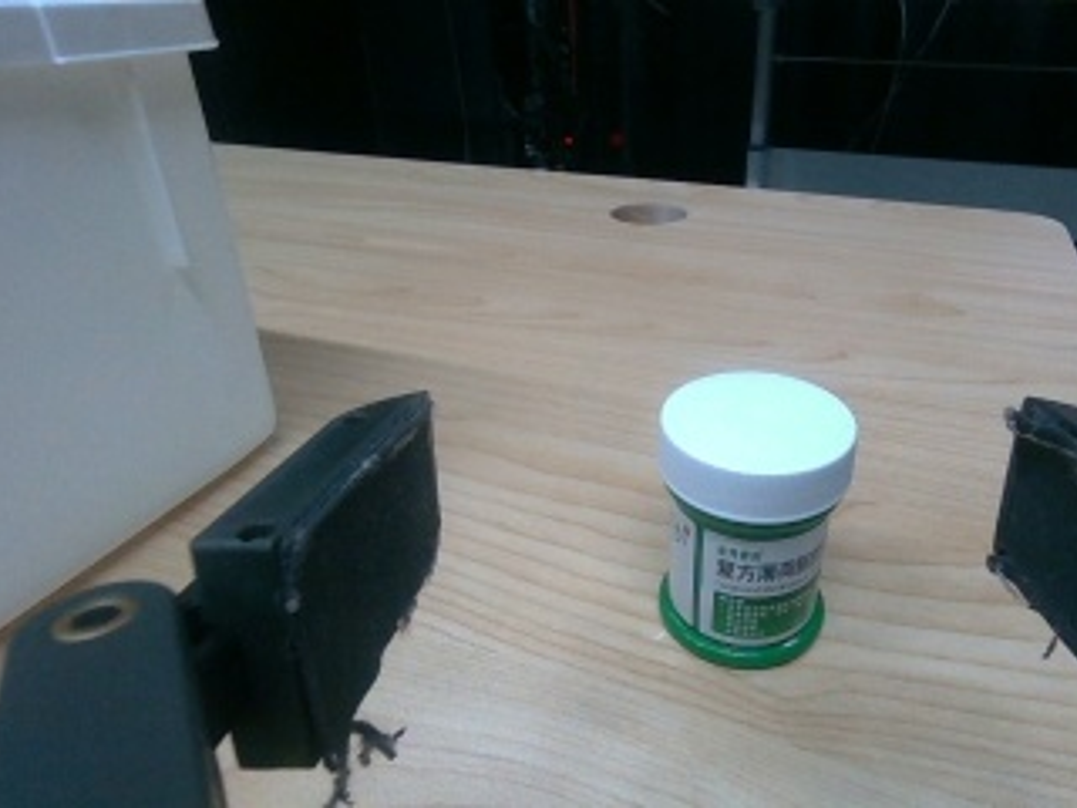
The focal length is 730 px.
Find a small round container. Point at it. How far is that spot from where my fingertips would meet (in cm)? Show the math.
Where the fingertips would meet: pixel (702, 446), depth ≈ 11.2 cm
Small round container: pixel (758, 429), depth ≈ 14.9 cm
Ahead = object depth - fingertip depth = 14.9 - 11.2 = 3.7 cm
Right of the fingertips ≈ 1.4 cm
Down from the fingertips ≈ -0.1 cm
Total distance = sqrt(ahead^2 + right^2 + down^2) = sqrt(3.7^2 + 1.4^2 + (-0.1)^2) = 4.0 cm
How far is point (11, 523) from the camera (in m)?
0.164
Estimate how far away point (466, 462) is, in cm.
23.2
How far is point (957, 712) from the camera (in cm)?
15.4
